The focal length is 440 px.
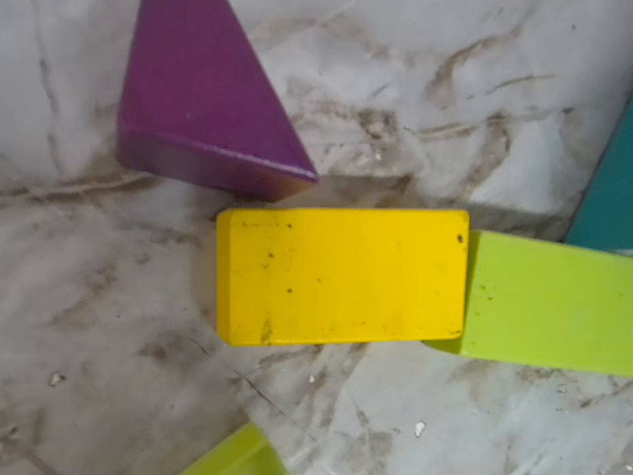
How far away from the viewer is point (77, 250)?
3.86 inches

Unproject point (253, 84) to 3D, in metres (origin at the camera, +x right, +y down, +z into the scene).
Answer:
(-0.013, -0.027, 0.088)

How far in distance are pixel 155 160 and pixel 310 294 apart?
4.6 cm

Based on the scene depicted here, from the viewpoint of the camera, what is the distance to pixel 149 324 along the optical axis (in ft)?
0.343

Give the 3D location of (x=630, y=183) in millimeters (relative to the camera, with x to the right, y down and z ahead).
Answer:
(79, -11, 151)

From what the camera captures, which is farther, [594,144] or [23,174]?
[594,144]

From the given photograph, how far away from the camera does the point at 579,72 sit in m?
0.160

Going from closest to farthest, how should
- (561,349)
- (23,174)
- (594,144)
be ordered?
(23,174)
(561,349)
(594,144)

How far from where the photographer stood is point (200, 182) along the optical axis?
105 mm

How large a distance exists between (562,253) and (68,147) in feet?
0.416

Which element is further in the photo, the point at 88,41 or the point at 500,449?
the point at 500,449

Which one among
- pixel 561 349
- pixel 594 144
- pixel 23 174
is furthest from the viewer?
pixel 594 144

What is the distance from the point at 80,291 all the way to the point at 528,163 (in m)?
0.129

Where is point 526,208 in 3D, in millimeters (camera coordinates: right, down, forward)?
(56, -6, 152)

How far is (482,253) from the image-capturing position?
0.415 ft

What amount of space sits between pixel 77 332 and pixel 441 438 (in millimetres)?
108

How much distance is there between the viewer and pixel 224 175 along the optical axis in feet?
0.318

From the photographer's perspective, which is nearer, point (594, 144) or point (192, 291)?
point (192, 291)

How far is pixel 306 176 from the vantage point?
92 mm

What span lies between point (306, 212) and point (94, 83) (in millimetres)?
58

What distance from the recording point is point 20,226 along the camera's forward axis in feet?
0.304

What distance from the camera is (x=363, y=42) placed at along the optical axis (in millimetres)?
132

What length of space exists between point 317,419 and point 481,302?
50 mm
